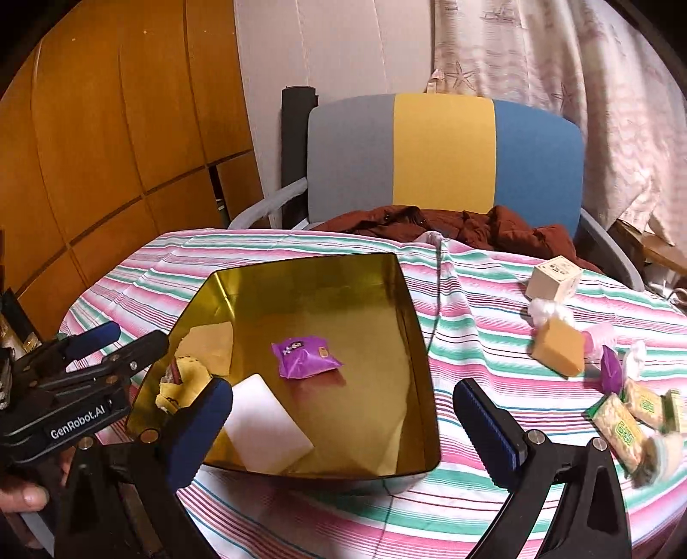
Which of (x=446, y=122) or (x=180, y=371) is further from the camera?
(x=446, y=122)

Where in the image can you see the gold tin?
[411,327]

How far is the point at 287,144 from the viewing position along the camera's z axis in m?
1.096

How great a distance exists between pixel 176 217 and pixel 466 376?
121.7 cm

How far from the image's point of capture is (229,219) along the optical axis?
4.212ft

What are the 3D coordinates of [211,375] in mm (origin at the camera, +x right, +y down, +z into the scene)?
(-144, 82, 257)

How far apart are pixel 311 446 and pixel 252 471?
2.10 inches

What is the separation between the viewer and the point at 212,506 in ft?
0.517

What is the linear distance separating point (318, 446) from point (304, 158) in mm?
1190

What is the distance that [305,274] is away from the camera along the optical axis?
37.9 centimetres

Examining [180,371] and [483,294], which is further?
[483,294]

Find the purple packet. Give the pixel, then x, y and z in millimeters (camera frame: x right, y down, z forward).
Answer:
(305, 356), at (-36, 55, 254)

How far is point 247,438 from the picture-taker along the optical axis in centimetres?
19.2

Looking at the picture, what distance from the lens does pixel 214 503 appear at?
0.525 ft

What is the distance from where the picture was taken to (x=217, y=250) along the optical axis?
0.571 meters

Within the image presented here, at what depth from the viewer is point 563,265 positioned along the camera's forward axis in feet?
0.994

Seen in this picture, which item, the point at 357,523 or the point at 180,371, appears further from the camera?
the point at 180,371

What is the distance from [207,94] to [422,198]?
116.9 centimetres

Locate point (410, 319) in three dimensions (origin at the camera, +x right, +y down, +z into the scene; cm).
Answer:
(7.3, 2.0, 27.6)
